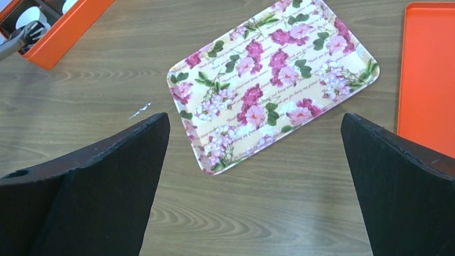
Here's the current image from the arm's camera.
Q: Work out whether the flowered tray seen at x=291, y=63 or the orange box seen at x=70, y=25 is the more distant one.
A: That would be the orange box.
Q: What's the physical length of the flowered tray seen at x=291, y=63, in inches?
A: Around 11.7 inches long.
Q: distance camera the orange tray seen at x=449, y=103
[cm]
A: That's 39.5 centimetres.
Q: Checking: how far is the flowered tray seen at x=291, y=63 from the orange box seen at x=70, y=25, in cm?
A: Around 48.7 centimetres, point to point.
